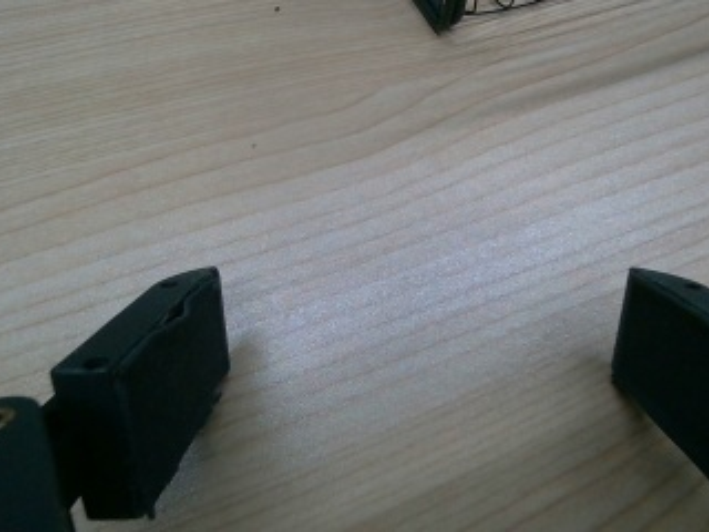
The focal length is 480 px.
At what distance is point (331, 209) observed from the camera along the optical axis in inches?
4.74

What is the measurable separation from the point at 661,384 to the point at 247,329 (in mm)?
79

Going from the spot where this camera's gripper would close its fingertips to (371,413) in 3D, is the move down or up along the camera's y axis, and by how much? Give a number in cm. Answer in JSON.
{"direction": "down", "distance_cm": 2.2}

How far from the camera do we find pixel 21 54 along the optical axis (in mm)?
152

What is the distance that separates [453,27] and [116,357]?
14.0 cm

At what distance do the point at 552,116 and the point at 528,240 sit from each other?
43 mm

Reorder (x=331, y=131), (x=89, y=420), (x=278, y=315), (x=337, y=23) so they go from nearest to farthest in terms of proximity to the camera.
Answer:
(x=89, y=420) < (x=278, y=315) < (x=331, y=131) < (x=337, y=23)

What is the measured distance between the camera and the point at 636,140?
128mm

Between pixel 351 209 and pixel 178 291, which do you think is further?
pixel 351 209

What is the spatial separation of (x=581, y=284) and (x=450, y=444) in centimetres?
4.8

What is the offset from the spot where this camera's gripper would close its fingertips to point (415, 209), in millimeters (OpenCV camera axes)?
(1, -22, 7)

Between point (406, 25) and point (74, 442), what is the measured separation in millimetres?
144

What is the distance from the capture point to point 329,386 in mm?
100

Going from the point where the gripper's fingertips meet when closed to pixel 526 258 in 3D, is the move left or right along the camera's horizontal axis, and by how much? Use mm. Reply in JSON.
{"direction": "right", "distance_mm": 27}

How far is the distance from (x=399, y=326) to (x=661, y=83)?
11.0 cm

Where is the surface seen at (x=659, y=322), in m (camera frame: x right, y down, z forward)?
(0.049, 0.009, 0.075)

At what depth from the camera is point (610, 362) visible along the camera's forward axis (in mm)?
100

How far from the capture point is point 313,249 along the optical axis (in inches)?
4.54

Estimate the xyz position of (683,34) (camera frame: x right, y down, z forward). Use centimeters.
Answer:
(10.5, -7.4, 14.8)

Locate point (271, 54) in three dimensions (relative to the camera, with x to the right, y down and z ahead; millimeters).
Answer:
(-25, -65, 148)

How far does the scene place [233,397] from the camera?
0.099m

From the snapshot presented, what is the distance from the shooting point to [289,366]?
0.335 feet

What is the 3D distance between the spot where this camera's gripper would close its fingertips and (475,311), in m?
0.015

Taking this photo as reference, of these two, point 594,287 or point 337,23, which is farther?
point 337,23

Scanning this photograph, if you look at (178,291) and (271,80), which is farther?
(271,80)

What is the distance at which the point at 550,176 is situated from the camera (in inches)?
4.85

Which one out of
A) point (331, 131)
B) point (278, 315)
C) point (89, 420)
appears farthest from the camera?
point (331, 131)
